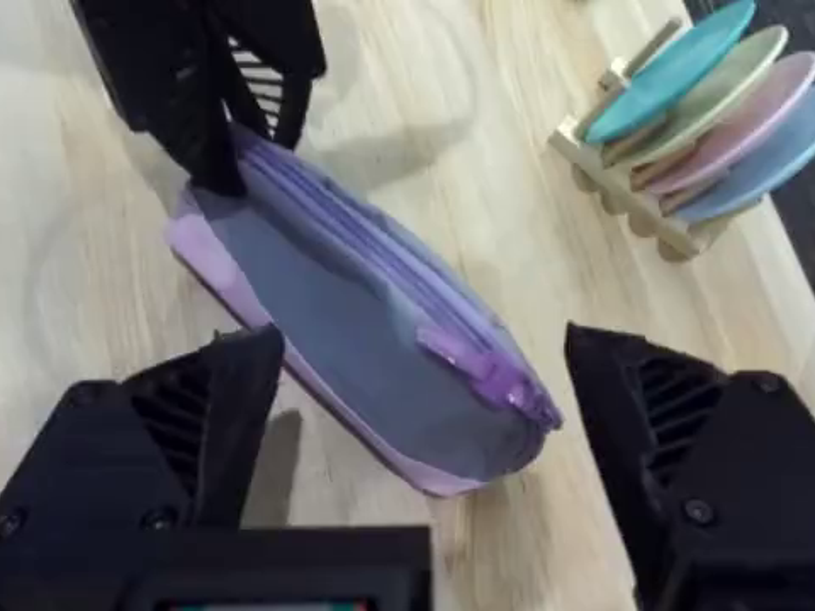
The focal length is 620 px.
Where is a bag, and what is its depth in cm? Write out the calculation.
Position in the image: (404, 357)
Opposite edges: (247, 197), (518, 469)
Span in the image = sqrt((518 - 247)**2 + (469 - 197)**2) = 384 px
True span ~ 17.8 cm
Distance from the camera = focal length * true span / span in the image = 620 * 17.8 / 384 = 28.7 cm
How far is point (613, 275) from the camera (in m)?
0.406
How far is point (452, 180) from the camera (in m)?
0.395
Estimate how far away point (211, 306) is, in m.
0.338
